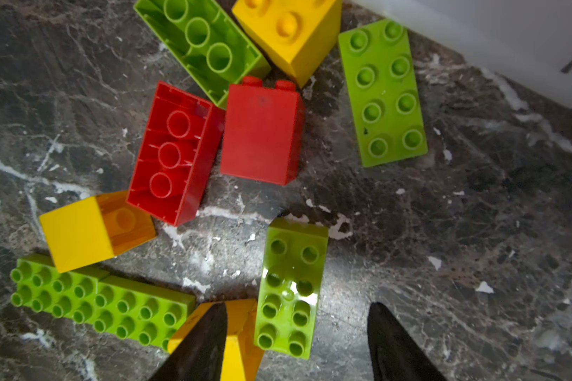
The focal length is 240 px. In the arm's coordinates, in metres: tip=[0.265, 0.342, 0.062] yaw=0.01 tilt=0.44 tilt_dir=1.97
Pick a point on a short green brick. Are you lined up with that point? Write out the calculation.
Short green brick: at (290, 254)
Where the gripper would land: (302, 283)
Error right in the image ≈ -0.006 m
Error up in the image ≈ 0.014 m
Image right, in the arm's axes = (cos(yaw), sin(yaw)) = (cos(0.01), sin(0.01)) = (1.000, 0.010)
Image up, in the arm's axes = (-sin(yaw), cos(yaw)) = (-0.010, 1.000)
Move = error right × image right + error up × image up = -0.006 × (1.000, 0.010) + 0.014 × (-0.010, 1.000) = (-0.006, 0.014) m
Goal = tip + move = (0.265, 0.342) + (-0.006, 0.014) = (0.259, 0.356) m
Distance to move = √((-0.006)² + 0.014²) = 0.015 m
Lined up (within 0.02 m)? 0.015 < 0.02, so yes
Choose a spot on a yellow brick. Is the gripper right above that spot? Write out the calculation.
Yellow brick: at (240, 331)
Where the gripper would land: (302, 283)
Error right in the image ≈ -0.031 m
Error up in the image ≈ -0.024 m
Image right, in the arm's axes = (cos(yaw), sin(yaw)) = (cos(0.01), sin(0.01)) = (1.000, 0.010)
Image up, in the arm's axes = (-sin(yaw), cos(yaw)) = (-0.010, 1.000)
Move = error right × image right + error up × image up = -0.031 × (1.000, 0.010) + (-0.024) × (-0.010, 1.000) = (-0.031, -0.024) m
Goal = tip + move = (0.265, 0.342) + (-0.031, -0.024) = (0.234, 0.318) m
Distance to move = √((-0.031)² + (-0.024)²) = 0.039 m
Lined up (within 0.02 m)? 0.039 ≥ 0.02, so no
